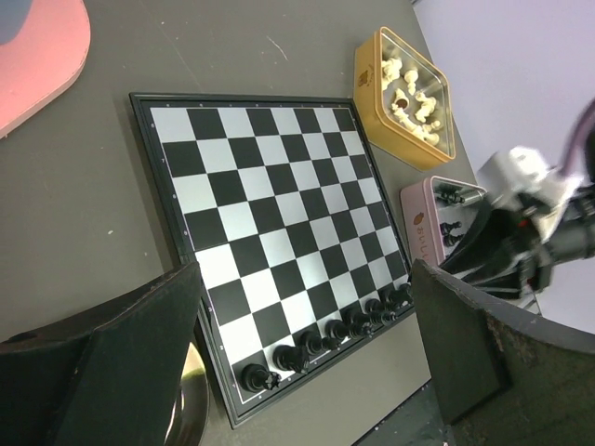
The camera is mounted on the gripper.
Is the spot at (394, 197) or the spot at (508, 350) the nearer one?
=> spot at (508, 350)
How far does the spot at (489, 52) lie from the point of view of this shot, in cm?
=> 74.7
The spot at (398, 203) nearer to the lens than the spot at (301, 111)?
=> no
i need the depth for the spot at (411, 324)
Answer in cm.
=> 51.2
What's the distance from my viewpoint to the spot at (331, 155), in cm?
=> 47.2
